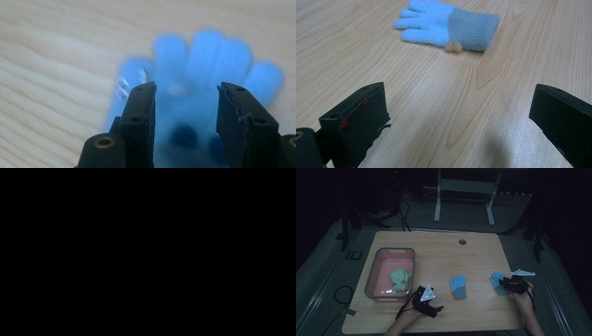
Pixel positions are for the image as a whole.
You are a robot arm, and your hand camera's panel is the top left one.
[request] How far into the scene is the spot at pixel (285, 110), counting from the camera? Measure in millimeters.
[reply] Approx. 129 mm.
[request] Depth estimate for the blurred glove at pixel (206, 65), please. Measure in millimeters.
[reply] Approx. 138 mm.
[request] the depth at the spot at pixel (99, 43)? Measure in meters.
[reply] Approx. 0.165 m.
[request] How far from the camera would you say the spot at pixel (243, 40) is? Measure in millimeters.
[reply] Approx. 154 mm.
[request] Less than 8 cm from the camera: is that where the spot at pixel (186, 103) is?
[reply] No.
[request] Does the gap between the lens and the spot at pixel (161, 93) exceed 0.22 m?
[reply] No.
